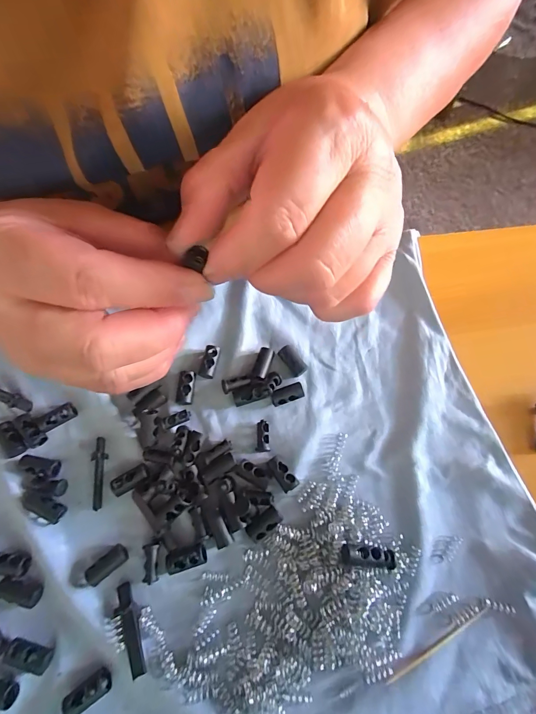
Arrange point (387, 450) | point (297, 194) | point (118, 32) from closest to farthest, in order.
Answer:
point (297, 194) < point (118, 32) < point (387, 450)

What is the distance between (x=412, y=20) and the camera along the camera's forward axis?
0.595 feet

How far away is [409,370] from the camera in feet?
0.664

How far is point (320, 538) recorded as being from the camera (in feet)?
0.554

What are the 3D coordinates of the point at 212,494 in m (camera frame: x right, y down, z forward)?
(-0.028, 0.070, 0.177)

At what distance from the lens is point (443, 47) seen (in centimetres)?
19.3

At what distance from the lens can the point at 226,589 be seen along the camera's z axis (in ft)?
0.537

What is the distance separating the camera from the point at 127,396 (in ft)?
0.630

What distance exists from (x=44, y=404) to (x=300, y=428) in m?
0.142

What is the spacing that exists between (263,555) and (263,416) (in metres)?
0.068

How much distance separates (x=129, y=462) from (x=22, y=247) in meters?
0.115

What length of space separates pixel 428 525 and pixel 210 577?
0.359 ft

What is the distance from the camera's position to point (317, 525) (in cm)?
17.2

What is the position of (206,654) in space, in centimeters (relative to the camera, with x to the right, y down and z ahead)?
(-2.7, 13.2, 15.5)

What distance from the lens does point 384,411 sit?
19.6cm

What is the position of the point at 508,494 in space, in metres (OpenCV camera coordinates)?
(0.124, 0.071, 0.179)

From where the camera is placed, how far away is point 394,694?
151 mm

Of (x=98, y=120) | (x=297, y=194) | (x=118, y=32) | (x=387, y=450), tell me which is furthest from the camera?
(x=387, y=450)

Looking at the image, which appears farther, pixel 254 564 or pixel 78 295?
pixel 254 564

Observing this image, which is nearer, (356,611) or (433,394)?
(356,611)

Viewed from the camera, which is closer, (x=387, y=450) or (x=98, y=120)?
(x=98, y=120)

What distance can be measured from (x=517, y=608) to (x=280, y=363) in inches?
6.40

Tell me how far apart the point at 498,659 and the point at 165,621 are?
153 mm
